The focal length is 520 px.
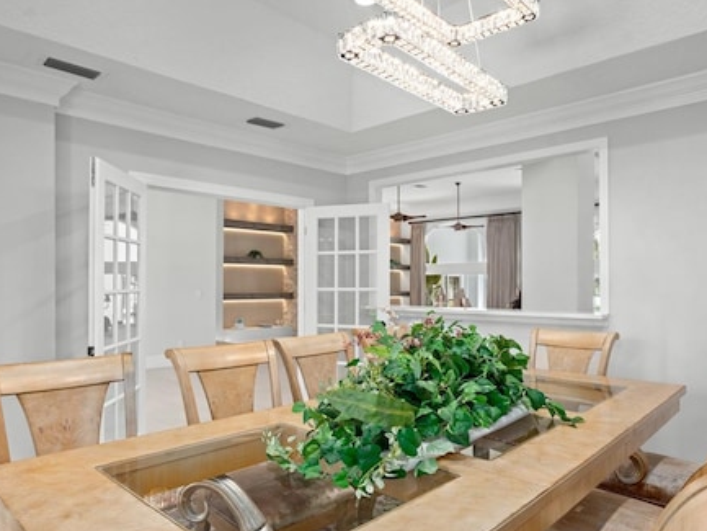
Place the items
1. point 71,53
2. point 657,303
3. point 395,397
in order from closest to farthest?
1. point 395,397
2. point 71,53
3. point 657,303

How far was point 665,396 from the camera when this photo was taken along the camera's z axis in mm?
2059

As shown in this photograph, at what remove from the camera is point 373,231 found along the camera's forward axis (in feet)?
15.2

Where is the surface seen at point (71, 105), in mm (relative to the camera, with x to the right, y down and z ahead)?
(-1783, -1003, 3318)

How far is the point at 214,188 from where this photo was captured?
406cm

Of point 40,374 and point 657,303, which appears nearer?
point 40,374

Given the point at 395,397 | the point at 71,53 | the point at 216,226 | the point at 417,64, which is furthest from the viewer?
the point at 216,226

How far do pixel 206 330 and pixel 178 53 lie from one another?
205 inches

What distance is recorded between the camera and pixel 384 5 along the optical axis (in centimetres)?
199

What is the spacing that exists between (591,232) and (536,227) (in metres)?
0.52

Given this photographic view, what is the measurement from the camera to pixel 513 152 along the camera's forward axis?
3977 mm

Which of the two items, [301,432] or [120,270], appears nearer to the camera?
[301,432]

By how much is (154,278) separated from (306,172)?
3.84 meters

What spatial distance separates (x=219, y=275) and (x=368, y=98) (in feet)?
15.0

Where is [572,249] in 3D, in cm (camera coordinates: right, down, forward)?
(206, -14, 495)

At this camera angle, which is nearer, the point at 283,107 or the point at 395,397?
the point at 395,397

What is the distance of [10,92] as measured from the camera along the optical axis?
2.99 metres

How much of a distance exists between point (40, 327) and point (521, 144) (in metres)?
3.47

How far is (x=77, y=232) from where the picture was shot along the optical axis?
3300 millimetres

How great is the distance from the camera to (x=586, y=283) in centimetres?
503

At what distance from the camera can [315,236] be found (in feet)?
15.6

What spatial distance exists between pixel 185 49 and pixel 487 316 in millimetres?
2835

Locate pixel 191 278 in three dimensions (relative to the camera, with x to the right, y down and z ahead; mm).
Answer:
(-2411, 206, 7718)
